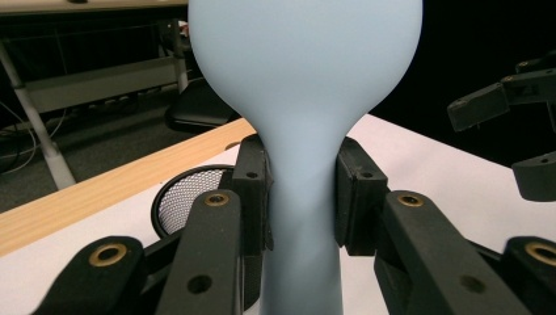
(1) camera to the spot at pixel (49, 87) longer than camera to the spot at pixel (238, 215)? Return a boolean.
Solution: true
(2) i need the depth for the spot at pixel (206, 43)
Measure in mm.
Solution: around 87 mm
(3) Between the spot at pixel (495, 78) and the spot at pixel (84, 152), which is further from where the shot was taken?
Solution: the spot at pixel (84, 152)
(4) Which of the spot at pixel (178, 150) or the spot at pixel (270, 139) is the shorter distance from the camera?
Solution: the spot at pixel (270, 139)
